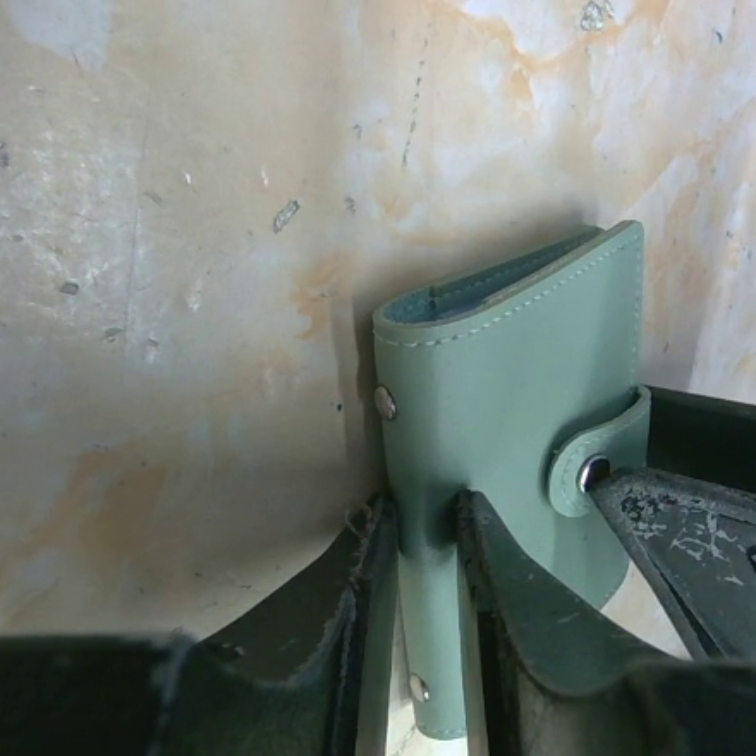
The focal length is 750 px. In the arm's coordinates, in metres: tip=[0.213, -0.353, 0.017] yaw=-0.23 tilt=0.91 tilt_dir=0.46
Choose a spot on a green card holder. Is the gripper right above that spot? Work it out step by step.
Green card holder: at (509, 396)
Going straight down, the gripper lands at: (422, 508)
Error right in the picture ≈ 0.015 m
Error up in the picture ≈ 0.022 m
Picture right, in the arm's axes = (cos(yaw), sin(yaw)) = (cos(-0.23), sin(-0.23)) = (0.974, -0.228)
Picture up, in the arm's axes = (-sin(yaw), cos(yaw)) = (0.228, 0.974)
Move = error right · picture right + error up · picture up = 0.015 · (0.974, -0.228) + 0.022 · (0.228, 0.974) = (0.020, 0.018) m
Goal = tip + move = (0.213, -0.353) + (0.020, 0.018) = (0.233, -0.335) m
Length of the move = √(0.020² + 0.018²) = 0.027 m
Lined up (within 0.02 m)? 0.027 ≥ 0.02, so no
